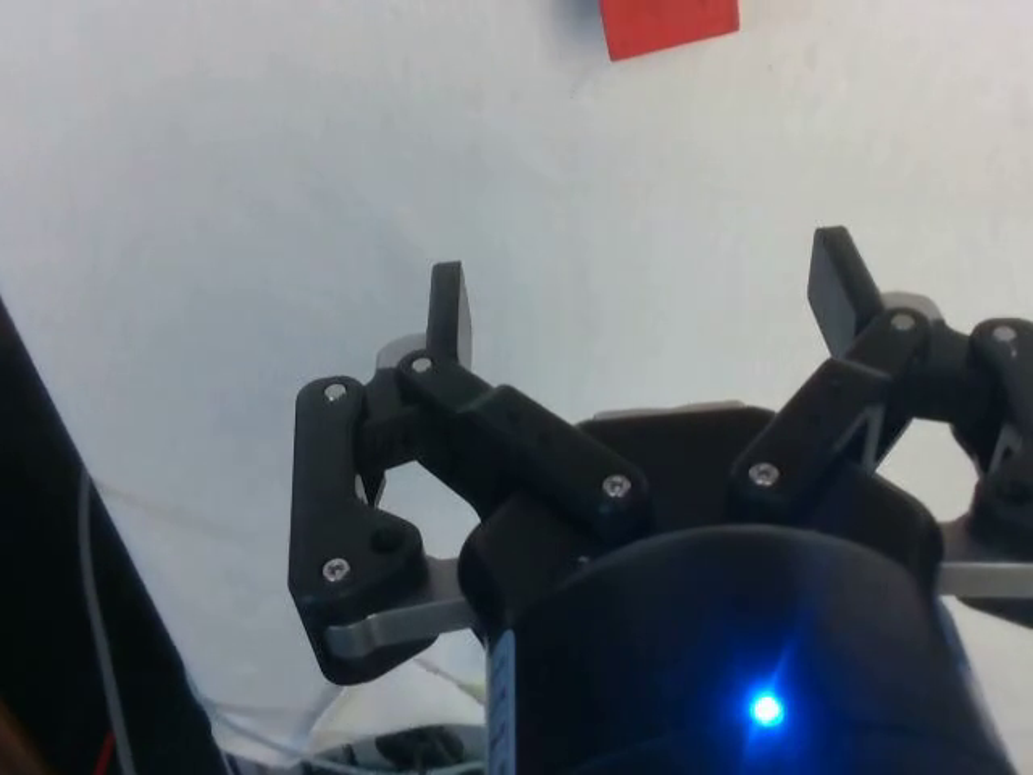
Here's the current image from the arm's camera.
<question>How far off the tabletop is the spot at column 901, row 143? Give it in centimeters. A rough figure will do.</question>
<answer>Approx. 0cm</answer>
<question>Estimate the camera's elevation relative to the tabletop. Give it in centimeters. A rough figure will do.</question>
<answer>Approx. 42cm</answer>
